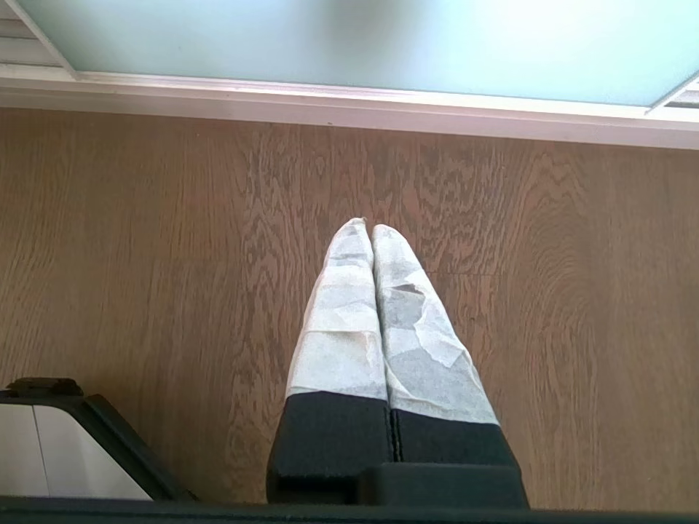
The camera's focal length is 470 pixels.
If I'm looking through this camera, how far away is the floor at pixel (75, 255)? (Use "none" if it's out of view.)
About 68.7cm.
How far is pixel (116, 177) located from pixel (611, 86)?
About 74.2cm.
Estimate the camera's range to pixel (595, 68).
About 62.7cm.
